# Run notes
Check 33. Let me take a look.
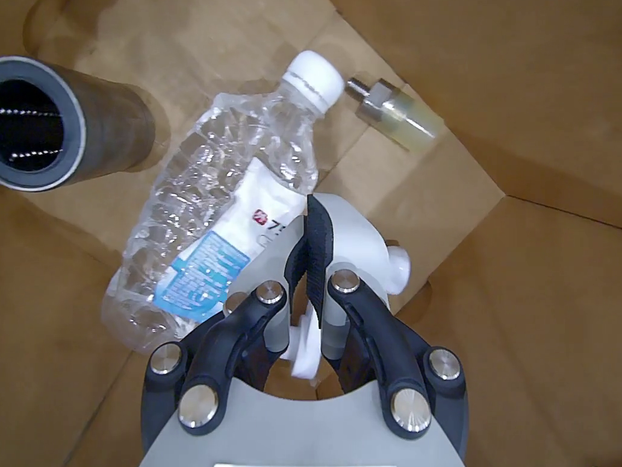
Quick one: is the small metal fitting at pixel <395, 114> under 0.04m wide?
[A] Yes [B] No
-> [A] Yes
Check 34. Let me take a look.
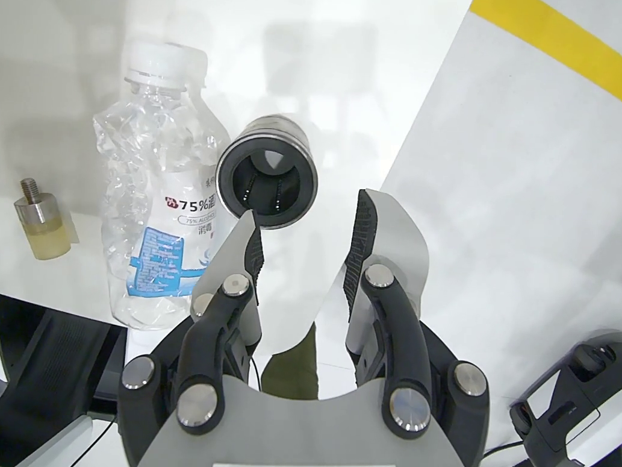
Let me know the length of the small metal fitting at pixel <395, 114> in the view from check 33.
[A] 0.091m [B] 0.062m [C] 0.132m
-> [B] 0.062m
